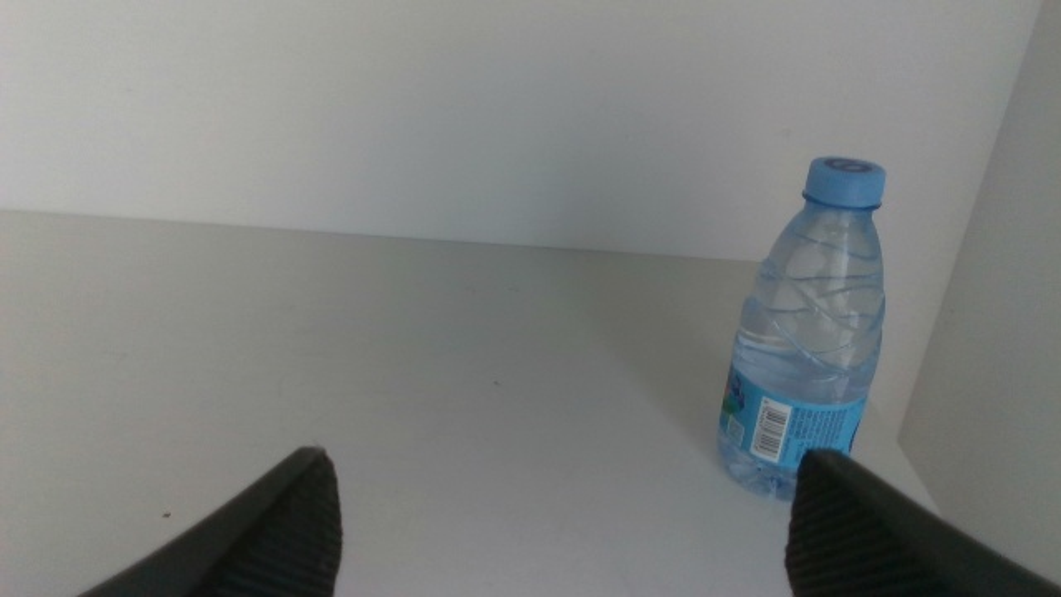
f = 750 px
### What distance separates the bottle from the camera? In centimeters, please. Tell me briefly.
Close to 33.5 centimetres.

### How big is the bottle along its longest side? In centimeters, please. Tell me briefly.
That's around 16.4 centimetres.

